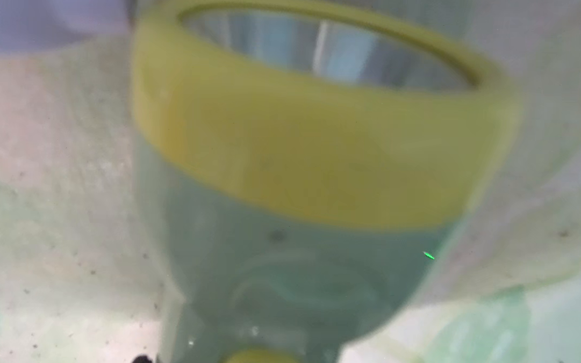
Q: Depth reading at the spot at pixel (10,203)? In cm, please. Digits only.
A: 7.8
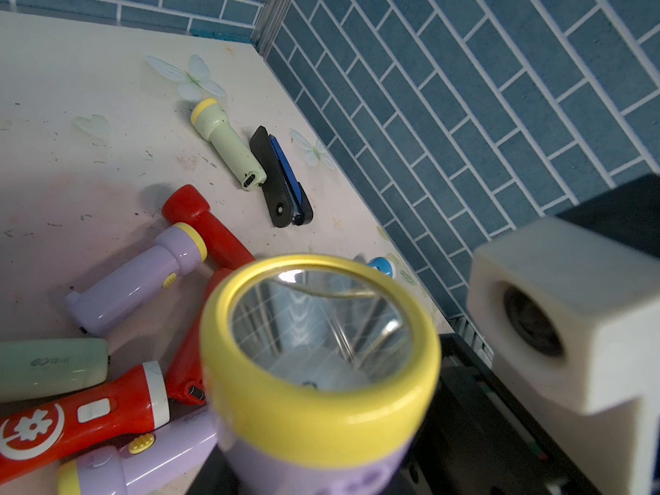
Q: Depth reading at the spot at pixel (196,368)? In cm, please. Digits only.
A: 22.1
